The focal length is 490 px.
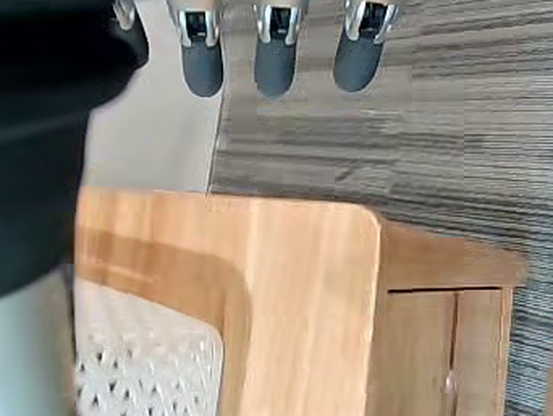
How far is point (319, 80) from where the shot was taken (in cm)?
79.6

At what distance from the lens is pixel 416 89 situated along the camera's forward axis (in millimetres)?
708

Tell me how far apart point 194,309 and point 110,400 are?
0.09 metres

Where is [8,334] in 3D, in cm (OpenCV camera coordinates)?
(-3.8, 1.8, 6.6)

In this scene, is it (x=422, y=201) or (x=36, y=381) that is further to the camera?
(x=422, y=201)

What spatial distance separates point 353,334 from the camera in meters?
0.24

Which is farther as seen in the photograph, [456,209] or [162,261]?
[456,209]

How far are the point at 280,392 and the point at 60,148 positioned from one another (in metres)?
0.23

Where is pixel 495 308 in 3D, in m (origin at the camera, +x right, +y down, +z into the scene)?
(0.220, 0.101, 0.509)

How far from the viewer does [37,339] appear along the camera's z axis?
2.79 inches

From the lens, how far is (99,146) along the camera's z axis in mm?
708

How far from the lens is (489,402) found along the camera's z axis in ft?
1.73

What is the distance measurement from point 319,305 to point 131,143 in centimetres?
57.4

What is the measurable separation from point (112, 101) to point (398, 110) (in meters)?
0.70

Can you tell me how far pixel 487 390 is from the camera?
0.52 metres

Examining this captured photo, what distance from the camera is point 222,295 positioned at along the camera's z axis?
292mm

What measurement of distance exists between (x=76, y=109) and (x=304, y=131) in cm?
75.6

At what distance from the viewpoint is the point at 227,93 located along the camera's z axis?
2.961 feet

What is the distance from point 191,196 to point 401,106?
19.17 inches

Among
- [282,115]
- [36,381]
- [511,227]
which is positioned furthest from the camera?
[282,115]

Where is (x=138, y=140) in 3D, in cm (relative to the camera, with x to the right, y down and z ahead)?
(-22.0, -10.9, 76.0)

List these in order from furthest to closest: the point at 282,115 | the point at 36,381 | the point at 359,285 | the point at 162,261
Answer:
the point at 282,115, the point at 162,261, the point at 359,285, the point at 36,381

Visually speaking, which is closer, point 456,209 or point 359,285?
point 359,285
